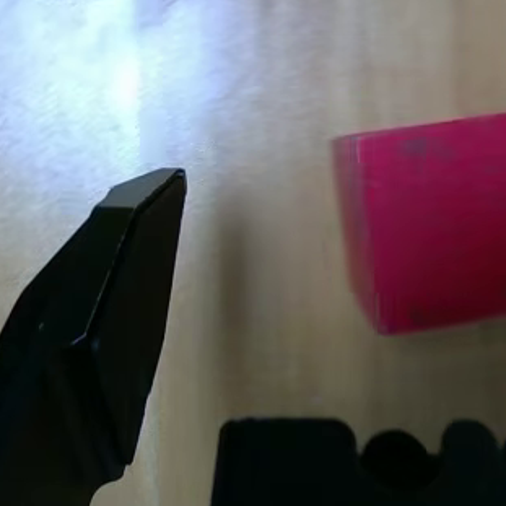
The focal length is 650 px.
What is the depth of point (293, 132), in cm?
16.4
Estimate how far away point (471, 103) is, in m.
0.168
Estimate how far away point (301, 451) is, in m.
0.062
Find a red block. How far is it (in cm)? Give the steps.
Location: (453, 213)
Edges: (439, 122), (467, 322)
Span in pixels = sqrt((467 - 439)^2 + (322 - 122)^2) = 202 px
Real span: about 3.7 cm
Distance from the camera = focal length * real span / span in pixels = 650 * 3.7 / 202 = 11.9 cm
